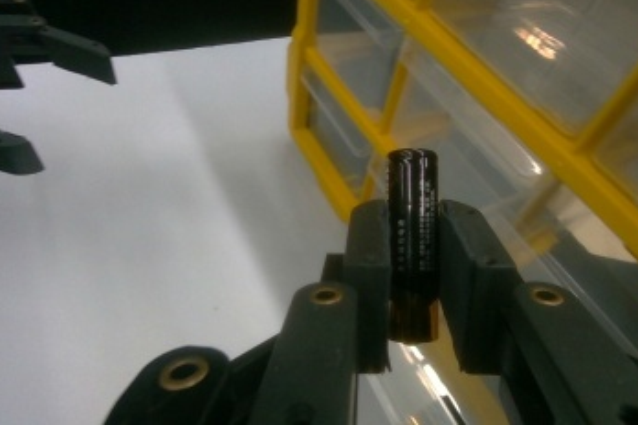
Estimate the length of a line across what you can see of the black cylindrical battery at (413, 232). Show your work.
Physical span ≈ 4.4 cm
Edges: (413, 149), (413, 341)
Apparent span = 341 - 149 = 192 px
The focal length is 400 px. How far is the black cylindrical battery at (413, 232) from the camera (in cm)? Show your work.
Distance from the camera = focal length × physical span / apparent span = 400 × 4.4 / 192 = 9.2 cm
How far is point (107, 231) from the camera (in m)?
0.333
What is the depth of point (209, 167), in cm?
39.5
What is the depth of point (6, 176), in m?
0.345
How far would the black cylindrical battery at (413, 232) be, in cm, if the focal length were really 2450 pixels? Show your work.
Distance from the camera = focal length × physical span / apparent span = 2450 × 4.4 / 192 = 56.1 cm
